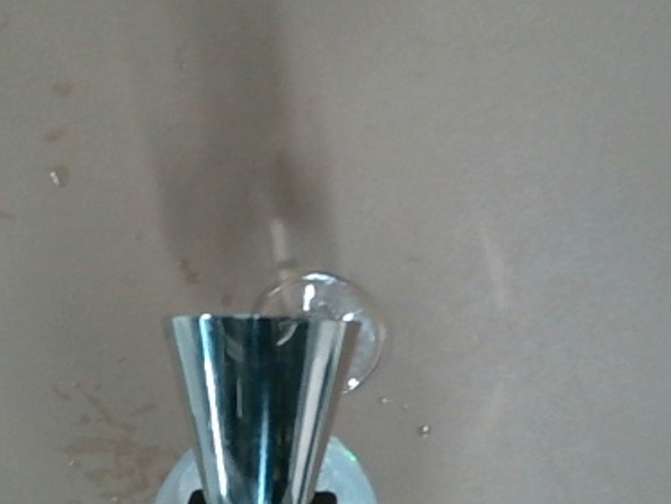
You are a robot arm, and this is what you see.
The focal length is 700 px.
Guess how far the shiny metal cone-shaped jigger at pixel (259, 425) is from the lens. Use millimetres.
127 millimetres

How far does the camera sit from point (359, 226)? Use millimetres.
328 millimetres

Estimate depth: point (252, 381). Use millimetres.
127 millimetres

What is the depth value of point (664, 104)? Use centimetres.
30 centimetres

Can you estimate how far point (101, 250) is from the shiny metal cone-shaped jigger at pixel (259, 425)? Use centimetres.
24 centimetres

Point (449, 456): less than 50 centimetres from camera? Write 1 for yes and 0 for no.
1

